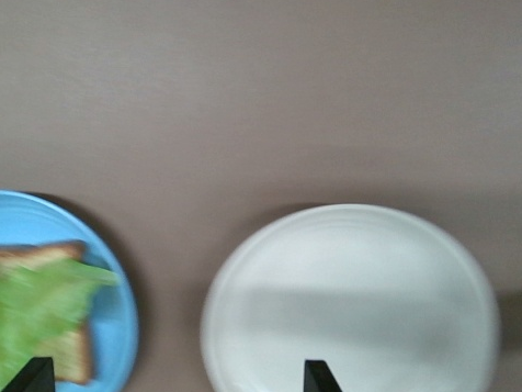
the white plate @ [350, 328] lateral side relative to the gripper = right
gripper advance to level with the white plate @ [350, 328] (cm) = 15
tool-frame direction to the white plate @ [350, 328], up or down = down
